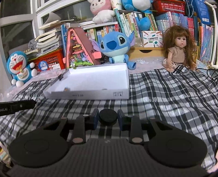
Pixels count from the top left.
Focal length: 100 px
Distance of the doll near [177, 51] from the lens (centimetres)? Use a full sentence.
From where the picture was taken, the doll near [177, 51] is about 39.9 cm away.

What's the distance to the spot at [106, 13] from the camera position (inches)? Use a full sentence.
Measured from the camera, the spot at [106, 13] is 20.1 in away.

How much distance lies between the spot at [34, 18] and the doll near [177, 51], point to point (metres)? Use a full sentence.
In the real scene, the spot at [34, 18] and the doll near [177, 51] are separated by 1.174 m, point to point.

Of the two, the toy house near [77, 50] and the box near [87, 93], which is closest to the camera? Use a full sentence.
Of the toy house near [77, 50] and the box near [87, 93], the shallower in depth is the box.

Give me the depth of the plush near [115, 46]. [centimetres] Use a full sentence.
The distance between the lens and the plush near [115, 46] is 42.7 cm.

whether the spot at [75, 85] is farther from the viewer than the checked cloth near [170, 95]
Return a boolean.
true

